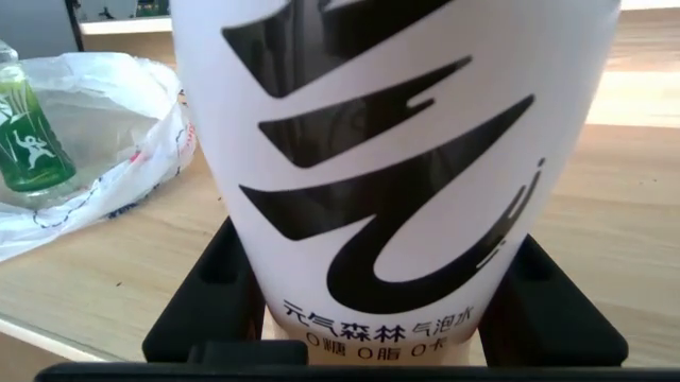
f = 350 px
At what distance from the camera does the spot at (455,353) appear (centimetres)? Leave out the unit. 8.7
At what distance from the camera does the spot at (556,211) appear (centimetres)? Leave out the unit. 33.7
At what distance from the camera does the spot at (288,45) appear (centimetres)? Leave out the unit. 4.4
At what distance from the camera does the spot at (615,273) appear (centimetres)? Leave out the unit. 26.8
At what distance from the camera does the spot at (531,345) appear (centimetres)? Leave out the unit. 7.0
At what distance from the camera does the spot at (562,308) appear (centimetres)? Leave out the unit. 7.4
